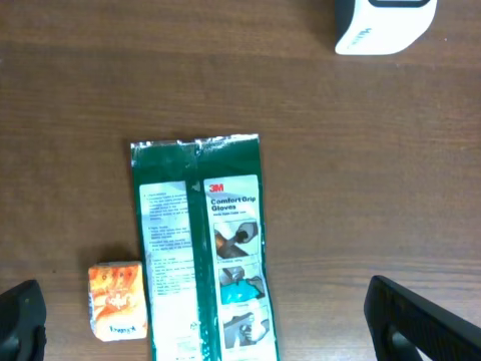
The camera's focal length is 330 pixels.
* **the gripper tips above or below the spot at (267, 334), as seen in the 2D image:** above
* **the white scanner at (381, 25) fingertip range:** 36.0 cm
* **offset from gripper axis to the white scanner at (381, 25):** right 18.1 cm, up 7.0 cm
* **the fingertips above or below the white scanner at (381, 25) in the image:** below
